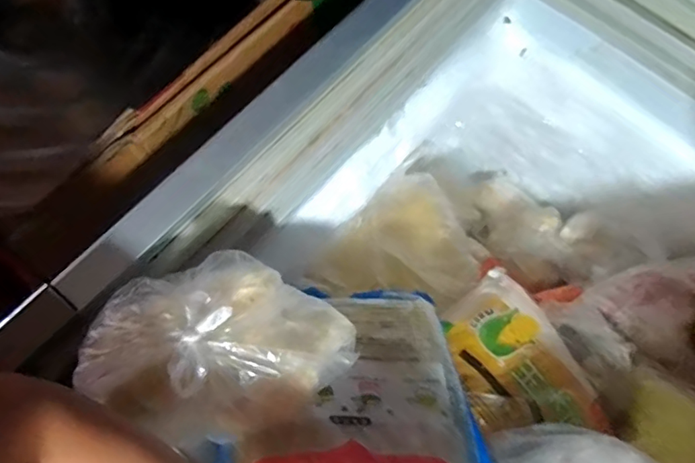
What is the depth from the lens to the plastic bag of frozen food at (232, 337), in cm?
41.6
